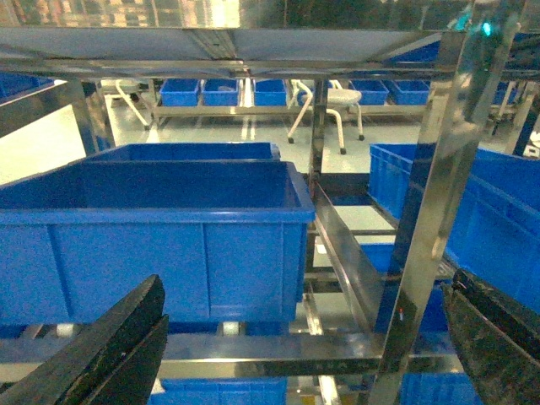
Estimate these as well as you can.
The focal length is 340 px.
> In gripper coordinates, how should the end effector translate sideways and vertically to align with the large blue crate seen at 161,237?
left by 14.9 cm and down by 17.1 cm
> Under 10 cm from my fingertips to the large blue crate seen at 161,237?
no
